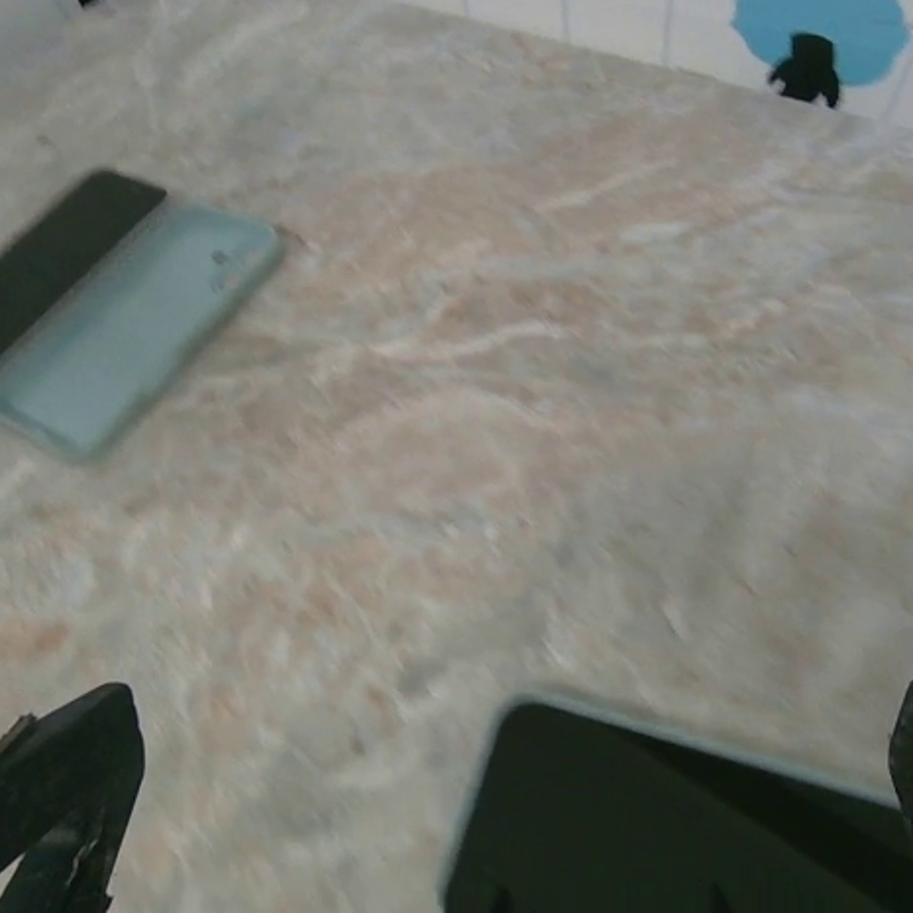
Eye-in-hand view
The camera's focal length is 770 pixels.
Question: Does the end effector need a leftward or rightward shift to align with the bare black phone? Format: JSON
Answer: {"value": "left"}

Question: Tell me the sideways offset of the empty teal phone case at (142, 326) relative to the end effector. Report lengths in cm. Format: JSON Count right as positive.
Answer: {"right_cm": -18.5}

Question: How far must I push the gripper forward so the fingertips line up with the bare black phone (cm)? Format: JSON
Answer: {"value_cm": 32.4}

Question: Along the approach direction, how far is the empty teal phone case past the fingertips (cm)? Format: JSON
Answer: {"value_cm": 29.5}

